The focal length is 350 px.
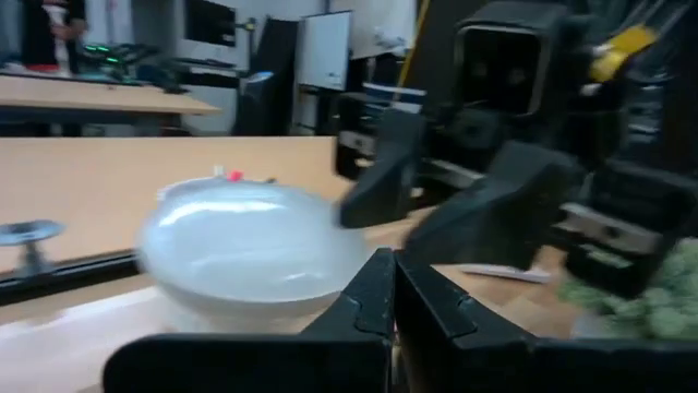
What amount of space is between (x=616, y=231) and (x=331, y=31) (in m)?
5.053

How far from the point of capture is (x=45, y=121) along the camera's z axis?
6.665ft

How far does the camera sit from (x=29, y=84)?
232.9 cm

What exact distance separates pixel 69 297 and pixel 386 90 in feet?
8.269

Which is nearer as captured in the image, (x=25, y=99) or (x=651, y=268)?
(x=651, y=268)

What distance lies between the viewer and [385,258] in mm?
94

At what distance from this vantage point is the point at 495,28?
16.0cm

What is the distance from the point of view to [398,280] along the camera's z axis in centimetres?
8.5

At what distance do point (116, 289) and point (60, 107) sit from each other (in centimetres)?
219.6

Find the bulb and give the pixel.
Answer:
(240, 246)

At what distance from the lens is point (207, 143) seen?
43.25 inches

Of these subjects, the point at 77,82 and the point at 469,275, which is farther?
the point at 77,82

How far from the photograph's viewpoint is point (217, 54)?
3422 mm

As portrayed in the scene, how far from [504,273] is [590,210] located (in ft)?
1.232

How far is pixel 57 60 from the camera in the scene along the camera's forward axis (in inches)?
112.07

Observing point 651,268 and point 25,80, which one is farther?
point 25,80

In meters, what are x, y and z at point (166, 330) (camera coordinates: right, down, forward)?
(-0.170, 0.118, 0.320)

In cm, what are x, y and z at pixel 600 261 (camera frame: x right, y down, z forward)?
(11.0, 2.7, 15.5)
